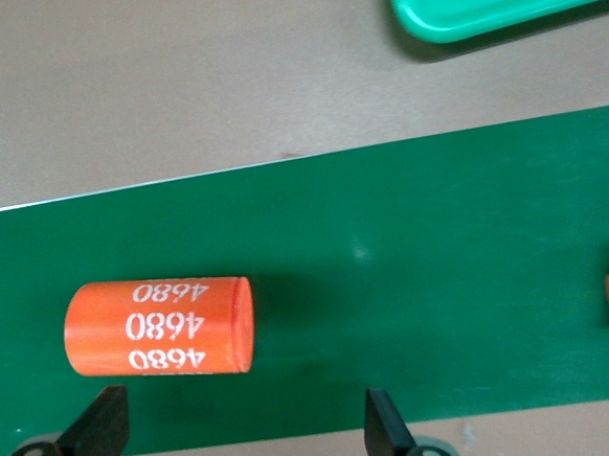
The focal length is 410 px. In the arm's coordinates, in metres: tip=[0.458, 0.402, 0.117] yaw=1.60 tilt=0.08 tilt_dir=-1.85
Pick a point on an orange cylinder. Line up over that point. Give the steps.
Orange cylinder: at (159, 327)
Spot straight below the gripper: (262, 356)
Gap right in the picture ≈ -0.041 m
Gap up in the picture ≈ 0.025 m
Picture right, in the arm's axes = (cos(yaw), sin(yaw)) = (cos(1.60), sin(1.60)) = (-0.029, 1.000)
Picture up, in the arm's axes = (-sin(yaw), cos(yaw)) = (-1.000, -0.029)
Move = gap right * picture right + gap up * picture up = -0.041 * (-0.029, 1.000) + 0.025 * (-1.000, -0.029) = (-0.024, -0.042) m
Goal = tip + move = (0.458, 0.402) + (-0.024, -0.042) = (0.434, 0.360) m
Distance to move = sqrt((-0.024)^2 + (-0.042)^2) = 0.048 m
Lined up before moving (within 0.02 m)? 0.048 >= 0.02, so no
